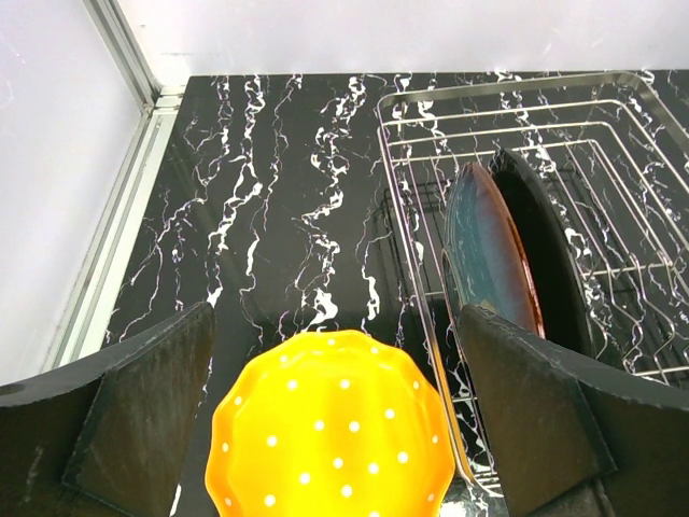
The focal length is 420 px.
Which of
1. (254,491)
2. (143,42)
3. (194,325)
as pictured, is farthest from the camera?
(143,42)

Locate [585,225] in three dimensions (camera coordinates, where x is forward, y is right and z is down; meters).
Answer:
(0.505, 0.290, -0.045)

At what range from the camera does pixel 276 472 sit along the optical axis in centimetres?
33.4

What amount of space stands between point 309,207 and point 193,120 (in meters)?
0.249

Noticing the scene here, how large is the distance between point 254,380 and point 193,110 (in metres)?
0.453

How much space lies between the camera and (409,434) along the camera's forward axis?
0.348 metres

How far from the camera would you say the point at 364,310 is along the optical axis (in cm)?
45.5

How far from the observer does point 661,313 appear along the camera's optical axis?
1.453 ft

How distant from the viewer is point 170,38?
0.625 metres

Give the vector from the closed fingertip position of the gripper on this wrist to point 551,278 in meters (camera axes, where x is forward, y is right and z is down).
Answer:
(0.078, 0.114, -0.011)

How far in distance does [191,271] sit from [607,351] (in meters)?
0.458

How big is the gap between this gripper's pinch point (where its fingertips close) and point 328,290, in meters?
0.321

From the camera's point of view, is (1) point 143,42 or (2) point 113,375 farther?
(1) point 143,42

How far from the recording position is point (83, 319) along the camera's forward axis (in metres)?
0.479

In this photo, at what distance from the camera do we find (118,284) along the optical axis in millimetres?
485

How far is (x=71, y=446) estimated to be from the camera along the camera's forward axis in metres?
0.069

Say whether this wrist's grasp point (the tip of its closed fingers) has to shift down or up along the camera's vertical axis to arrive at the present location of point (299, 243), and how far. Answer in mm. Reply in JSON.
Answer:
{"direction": "up", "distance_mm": 41}

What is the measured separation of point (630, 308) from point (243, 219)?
17.82 inches

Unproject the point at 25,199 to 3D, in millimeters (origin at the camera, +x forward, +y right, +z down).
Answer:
(457, -353, -69)

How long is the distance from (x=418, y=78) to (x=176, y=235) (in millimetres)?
439

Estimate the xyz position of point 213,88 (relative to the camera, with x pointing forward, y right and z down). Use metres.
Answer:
(0.660, -0.209, -0.275)

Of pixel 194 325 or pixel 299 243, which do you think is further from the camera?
pixel 299 243

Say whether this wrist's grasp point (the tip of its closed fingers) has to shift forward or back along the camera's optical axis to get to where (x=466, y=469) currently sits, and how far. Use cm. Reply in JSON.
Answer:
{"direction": "forward", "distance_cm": 14.7}

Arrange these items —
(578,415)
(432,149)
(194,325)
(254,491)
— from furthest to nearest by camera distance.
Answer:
(432,149)
(254,491)
(194,325)
(578,415)

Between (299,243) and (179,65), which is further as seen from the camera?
(179,65)

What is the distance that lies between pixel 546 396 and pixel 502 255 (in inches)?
6.33

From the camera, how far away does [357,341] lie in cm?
38.5
